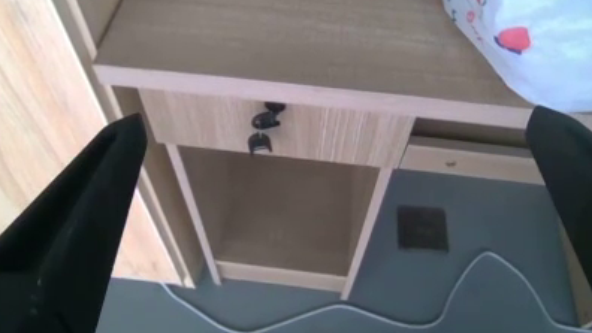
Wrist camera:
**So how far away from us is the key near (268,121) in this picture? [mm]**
478 mm.

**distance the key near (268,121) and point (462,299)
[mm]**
716 mm.

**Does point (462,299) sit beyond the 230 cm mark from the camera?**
No.

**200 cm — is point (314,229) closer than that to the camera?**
Yes.

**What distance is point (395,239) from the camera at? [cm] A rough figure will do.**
107 cm.

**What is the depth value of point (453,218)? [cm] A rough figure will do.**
110 cm.

